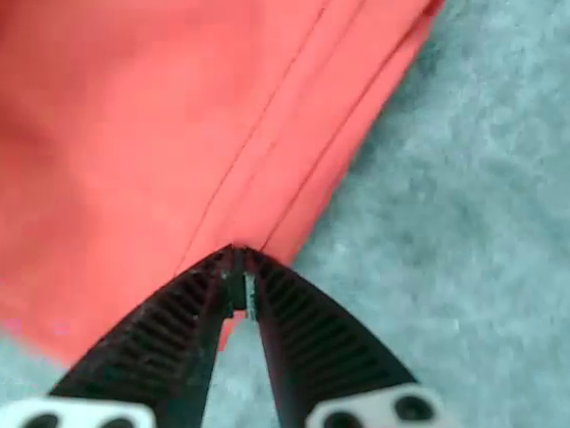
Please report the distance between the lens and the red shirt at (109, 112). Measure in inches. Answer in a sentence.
In this image, the depth of the red shirt at (109, 112) is roughly 5.6 inches.
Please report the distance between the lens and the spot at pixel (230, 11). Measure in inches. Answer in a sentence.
In this image, the depth of the spot at pixel (230, 11) is roughly 5.0 inches.
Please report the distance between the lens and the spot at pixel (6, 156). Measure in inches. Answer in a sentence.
In this image, the depth of the spot at pixel (6, 156) is roughly 5.8 inches.
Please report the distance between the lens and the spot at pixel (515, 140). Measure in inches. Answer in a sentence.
In this image, the depth of the spot at pixel (515, 140) is roughly 5.6 inches.
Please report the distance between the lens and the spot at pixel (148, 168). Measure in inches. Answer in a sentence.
In this image, the depth of the spot at pixel (148, 168) is roughly 5.8 inches.
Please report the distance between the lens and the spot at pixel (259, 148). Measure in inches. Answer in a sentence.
In this image, the depth of the spot at pixel (259, 148) is roughly 5.4 inches.
